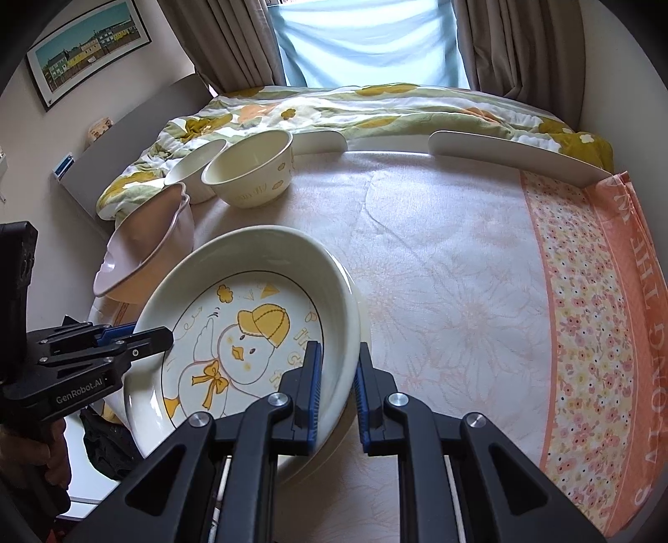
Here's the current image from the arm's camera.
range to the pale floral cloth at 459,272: 18.0 cm
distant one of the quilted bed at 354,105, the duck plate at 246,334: the quilted bed
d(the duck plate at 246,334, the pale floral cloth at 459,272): 15.9 cm
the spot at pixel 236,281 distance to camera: 18.4 cm
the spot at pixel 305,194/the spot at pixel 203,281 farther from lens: the spot at pixel 305,194
